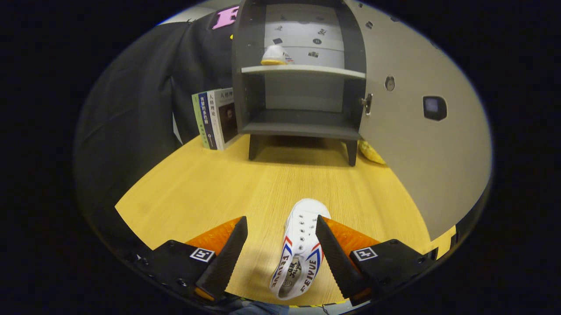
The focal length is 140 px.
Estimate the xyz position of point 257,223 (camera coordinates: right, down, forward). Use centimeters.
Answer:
(-5.8, 14.2, 26.8)

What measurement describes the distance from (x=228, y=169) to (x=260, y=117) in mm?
227

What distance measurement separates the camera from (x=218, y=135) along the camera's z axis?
478 mm

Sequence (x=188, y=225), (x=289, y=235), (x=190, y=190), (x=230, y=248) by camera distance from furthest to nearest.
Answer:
(x=190, y=190)
(x=188, y=225)
(x=289, y=235)
(x=230, y=248)

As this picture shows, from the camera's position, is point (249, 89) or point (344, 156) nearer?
point (249, 89)

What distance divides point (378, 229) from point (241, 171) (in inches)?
15.78

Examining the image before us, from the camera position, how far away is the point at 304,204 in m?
0.249

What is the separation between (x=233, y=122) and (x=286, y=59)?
0.354 m

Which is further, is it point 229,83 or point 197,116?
point 229,83

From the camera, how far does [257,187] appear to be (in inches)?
13.97

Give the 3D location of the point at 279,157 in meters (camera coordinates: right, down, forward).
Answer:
(-0.017, -0.022, 0.466)

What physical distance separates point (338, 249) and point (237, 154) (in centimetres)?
46.5

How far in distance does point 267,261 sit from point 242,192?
19.9cm

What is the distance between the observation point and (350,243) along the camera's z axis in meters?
0.085

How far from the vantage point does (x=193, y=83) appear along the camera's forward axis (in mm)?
621

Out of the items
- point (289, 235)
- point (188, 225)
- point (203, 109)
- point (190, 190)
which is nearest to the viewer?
point (289, 235)

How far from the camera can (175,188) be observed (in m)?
0.346

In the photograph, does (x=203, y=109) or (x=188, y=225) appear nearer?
(x=188, y=225)

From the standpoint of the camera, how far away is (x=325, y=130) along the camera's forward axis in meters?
0.374

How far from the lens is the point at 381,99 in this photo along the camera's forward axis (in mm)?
216

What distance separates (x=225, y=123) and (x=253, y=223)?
1.347 feet

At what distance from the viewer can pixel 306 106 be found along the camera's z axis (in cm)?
59.8

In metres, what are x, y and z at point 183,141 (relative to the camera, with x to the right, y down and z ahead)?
(-0.740, -0.178, 0.849)
